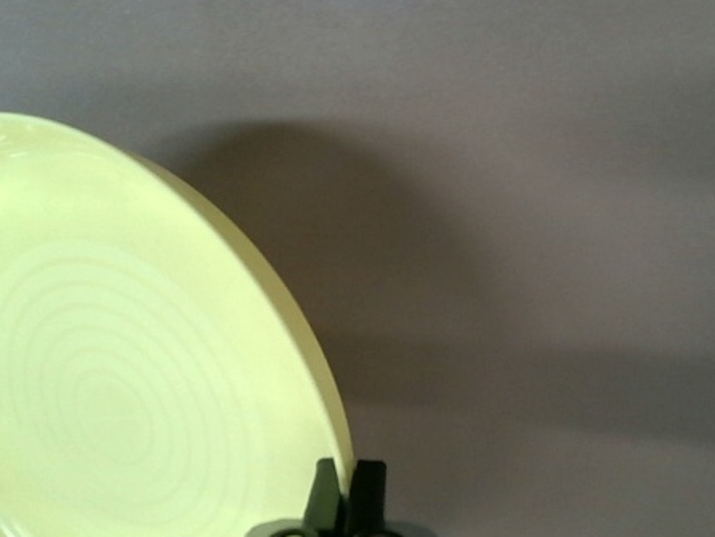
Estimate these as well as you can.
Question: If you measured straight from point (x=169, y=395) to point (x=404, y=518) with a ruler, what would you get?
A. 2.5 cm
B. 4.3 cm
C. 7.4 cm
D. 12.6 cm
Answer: D

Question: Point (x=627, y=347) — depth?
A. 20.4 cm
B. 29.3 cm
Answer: A

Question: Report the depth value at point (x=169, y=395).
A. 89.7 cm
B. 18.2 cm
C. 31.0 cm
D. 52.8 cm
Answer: B

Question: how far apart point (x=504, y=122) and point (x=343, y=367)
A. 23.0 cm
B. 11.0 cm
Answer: B

